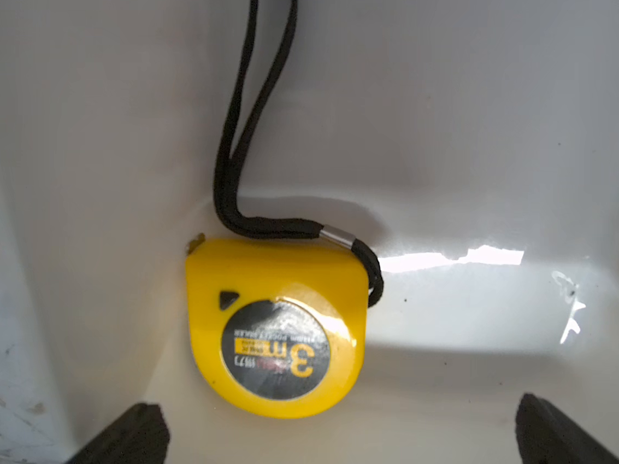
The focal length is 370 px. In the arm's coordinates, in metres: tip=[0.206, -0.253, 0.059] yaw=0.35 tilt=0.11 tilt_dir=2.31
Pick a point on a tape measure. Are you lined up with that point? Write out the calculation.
Tape measure: pixel (279, 299)
Where the gripper would land: (344, 356)
Gap right in the image ≈ -0.020 m
Gap up in the image ≈ 0.018 m
Image right, in the arm's axes = (cos(yaw), sin(yaw)) = (cos(0.35), sin(0.35)) = (0.939, 0.343)
Image up, in the arm's axes = (-sin(yaw), cos(yaw)) = (-0.343, 0.939)
Move = gap right · image right + gap up · image up = -0.020 · (0.939, 0.343) + 0.018 · (-0.343, 0.939) = (-0.025, 0.010) m
Target = tip + move = (0.206, -0.253) + (-0.025, 0.010) = (0.181, -0.243) m
Distance to move = √((-0.025)² + 0.010²) = 0.027 m
Lined up (within 0.02 m)? 0.027 ≥ 0.02, so no
